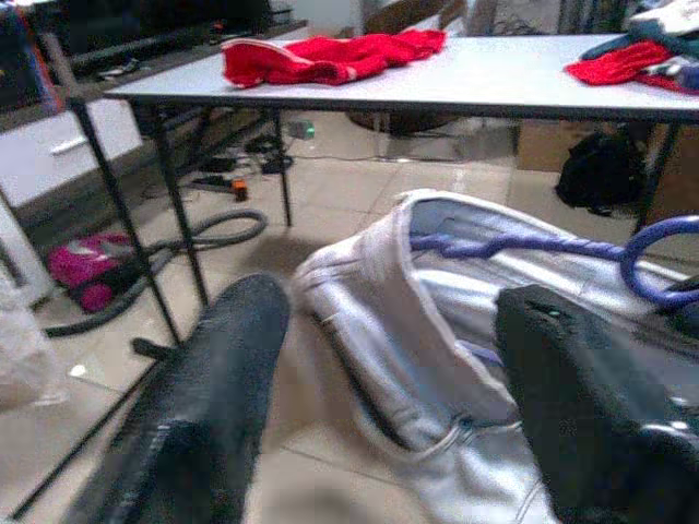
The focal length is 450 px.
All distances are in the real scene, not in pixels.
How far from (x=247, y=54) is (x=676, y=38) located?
76.4 cm

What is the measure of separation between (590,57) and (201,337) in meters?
1.066

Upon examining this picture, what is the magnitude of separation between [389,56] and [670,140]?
0.748 metres

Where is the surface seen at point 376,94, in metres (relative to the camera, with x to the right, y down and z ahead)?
(0.043, -0.311, 0.815)

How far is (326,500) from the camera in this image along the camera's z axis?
2.860 ft

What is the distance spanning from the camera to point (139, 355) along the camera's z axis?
3.891 ft

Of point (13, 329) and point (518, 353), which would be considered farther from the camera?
point (13, 329)

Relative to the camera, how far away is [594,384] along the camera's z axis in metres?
0.063

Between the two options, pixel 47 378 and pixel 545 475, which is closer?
pixel 545 475

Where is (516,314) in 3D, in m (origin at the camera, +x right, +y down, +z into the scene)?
(0.033, 0.010, 0.088)

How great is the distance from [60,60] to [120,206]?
277 millimetres

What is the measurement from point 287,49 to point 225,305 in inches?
37.85

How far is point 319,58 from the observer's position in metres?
0.924

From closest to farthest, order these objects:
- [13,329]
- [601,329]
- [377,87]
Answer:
[601,329] → [13,329] → [377,87]

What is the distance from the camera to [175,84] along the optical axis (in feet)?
3.142

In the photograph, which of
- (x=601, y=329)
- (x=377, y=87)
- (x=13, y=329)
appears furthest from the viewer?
(x=377, y=87)

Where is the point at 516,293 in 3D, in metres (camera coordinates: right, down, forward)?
(0.034, 0.006, 0.093)

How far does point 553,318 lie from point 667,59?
2.999ft

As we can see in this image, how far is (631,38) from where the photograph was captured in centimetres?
83.0

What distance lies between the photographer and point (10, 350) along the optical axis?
0.643 metres

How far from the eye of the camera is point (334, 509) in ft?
2.814

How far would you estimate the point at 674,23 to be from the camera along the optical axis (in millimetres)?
742
